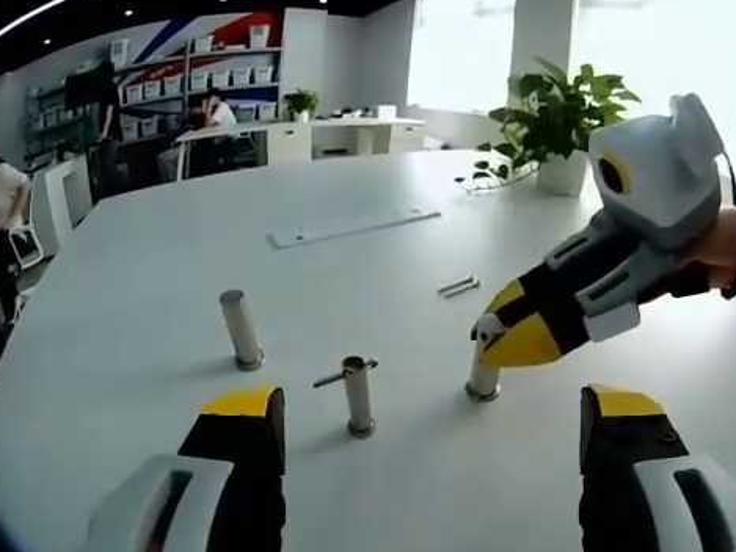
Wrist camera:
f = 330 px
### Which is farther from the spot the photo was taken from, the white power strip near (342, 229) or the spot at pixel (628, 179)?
the white power strip near (342, 229)

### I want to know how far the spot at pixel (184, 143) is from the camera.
2.52 m

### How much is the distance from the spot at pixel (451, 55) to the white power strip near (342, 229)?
3.89 m

